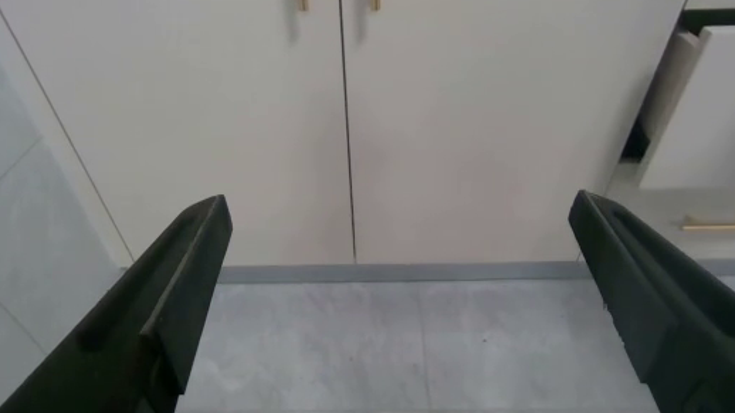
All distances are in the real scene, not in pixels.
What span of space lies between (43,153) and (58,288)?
20.1 centimetres

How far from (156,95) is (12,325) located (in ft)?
1.167

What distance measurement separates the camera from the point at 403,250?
32.53 inches

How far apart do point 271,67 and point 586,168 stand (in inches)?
18.99

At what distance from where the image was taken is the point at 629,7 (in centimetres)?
54.8

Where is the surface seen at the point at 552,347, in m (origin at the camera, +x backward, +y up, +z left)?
(-0.837, -0.260, -0.340)

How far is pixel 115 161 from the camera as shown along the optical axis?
687 millimetres

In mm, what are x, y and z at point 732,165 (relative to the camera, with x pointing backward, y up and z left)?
(-687, 62, -548)

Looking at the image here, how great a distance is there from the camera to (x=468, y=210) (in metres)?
0.760

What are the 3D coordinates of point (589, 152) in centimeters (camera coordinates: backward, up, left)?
(-68.3, 7.9, -32.7)

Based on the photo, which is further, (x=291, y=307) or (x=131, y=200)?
(x=291, y=307)

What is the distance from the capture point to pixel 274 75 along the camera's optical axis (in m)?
0.600

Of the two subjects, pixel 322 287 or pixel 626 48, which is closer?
pixel 626 48

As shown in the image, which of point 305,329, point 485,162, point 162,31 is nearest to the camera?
point 162,31

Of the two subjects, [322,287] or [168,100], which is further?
[322,287]

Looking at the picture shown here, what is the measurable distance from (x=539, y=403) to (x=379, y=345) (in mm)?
294

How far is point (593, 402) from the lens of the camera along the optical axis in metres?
0.760

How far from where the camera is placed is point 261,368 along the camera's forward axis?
82.0cm

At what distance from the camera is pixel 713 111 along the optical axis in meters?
0.621

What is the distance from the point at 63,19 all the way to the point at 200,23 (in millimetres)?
161

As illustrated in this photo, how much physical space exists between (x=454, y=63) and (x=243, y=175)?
0.348 meters

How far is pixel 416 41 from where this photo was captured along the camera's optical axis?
0.571m

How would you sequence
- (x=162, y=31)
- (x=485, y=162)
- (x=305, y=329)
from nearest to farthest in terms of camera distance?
(x=162, y=31) < (x=485, y=162) < (x=305, y=329)
